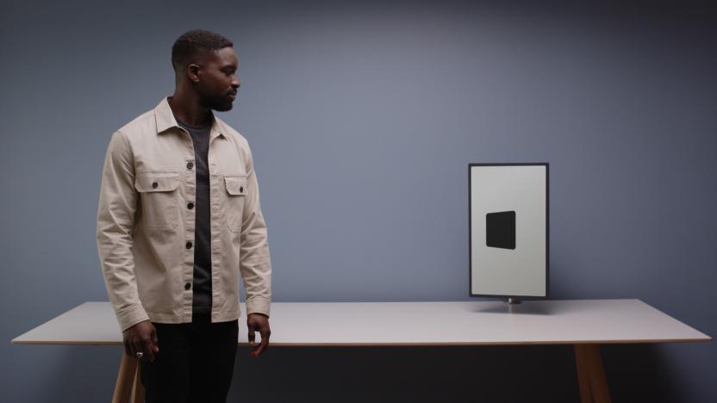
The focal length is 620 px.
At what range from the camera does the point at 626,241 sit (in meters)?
2.58

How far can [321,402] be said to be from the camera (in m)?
2.61

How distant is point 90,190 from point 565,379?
2128 millimetres

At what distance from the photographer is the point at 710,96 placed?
257 cm

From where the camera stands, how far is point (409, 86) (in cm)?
256

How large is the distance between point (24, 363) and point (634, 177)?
105 inches

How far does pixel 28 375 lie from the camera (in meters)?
2.63

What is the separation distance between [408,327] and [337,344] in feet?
1.01

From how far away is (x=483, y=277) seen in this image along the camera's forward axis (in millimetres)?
2312

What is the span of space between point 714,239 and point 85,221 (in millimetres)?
2618

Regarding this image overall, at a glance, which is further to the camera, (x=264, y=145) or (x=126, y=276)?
(x=264, y=145)

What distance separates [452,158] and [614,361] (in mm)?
1093

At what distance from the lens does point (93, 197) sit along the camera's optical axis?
2.58 m

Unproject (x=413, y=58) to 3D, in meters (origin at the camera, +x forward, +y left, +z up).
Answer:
(2.56, -0.23, 0.59)

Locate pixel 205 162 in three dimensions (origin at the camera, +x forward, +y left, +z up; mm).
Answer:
(1640, 403, 103)

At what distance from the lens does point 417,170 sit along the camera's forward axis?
258 cm

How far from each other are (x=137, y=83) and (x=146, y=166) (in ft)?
3.79

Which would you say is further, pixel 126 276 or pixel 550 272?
pixel 550 272

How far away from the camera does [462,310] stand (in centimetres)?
238

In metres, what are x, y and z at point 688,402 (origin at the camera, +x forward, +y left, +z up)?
(2.61, -1.39, -0.84)
